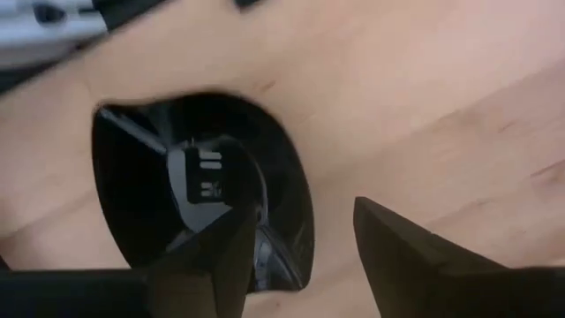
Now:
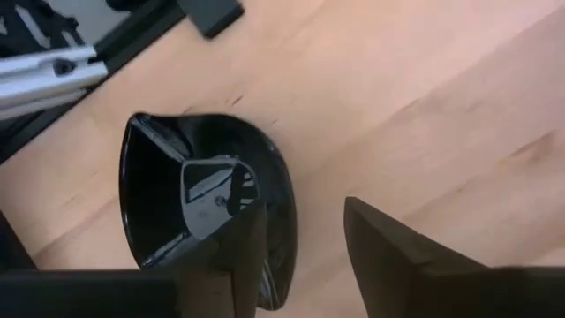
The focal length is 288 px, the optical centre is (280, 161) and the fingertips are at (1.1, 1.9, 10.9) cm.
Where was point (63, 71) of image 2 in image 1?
[47, 19]
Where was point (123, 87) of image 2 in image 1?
[124, 51]
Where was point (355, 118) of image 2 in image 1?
[390, 123]
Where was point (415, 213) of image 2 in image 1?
[434, 222]
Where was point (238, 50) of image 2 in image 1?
[273, 31]
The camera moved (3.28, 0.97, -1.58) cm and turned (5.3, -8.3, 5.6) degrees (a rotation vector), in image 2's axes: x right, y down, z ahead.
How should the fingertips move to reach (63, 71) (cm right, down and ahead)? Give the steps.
Same point in image 1: (47, 19)
Lens distortion: small
With the camera's turn undone = (47, 19) rotated by (-5.3, 8.3, -5.6) degrees = (106, 81)
Shift in x = 106 − 63 = 43 px
Pixels from centre = 106 − 280 = -174 px
Depth = (focal length × move right − pixels from centre × move ahead) / shift = (288 × 3.28 − (-174) × (-1.58)) / 43 = (944.64 − 274.92) / 43 = 669.72 / 43 = 15.6 cm
Right of the camera ≈ -12.0 cm
Down from the camera ≈ -4.9 cm
Offset = (right, down, depth) − fingertips = (-12.0, -4.9, 15.6) − (1.1, 1.9, 10.9) = (-13.1, -6.8, 4.7) cm
Would closing now pinch that exact spot? no
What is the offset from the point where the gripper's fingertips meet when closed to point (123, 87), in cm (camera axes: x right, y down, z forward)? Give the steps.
Same point in image 1: (124, 51)
Lens distortion: small
With the camera's turn undone = (124, 51) rotated by (-5.3, 8.3, -5.6) degrees = (170, 99)
Shift in x = 170 − 123 = 47 px
Pixels from centre = 170 − 280 = -110 px
Depth = (focal length × move right − pixels from centre × move ahead) / shift = (288 × 3.28 − (-110) × (-1.58)) / 47 = (944.64 − 173.8) / 47 = 770.84 / 47 = 16.4 cm
Right of the camera ≈ -9.1 cm
Down from the camera ≈ -4.3 cm
Offset = (right, down, depth) − fingertips = (-9.1, -4.3, 16.4) − (1.1, 1.9, 10.9) = (-10.2, -6.2, 5.5) cm
Would closing now pinch that exact spot? no
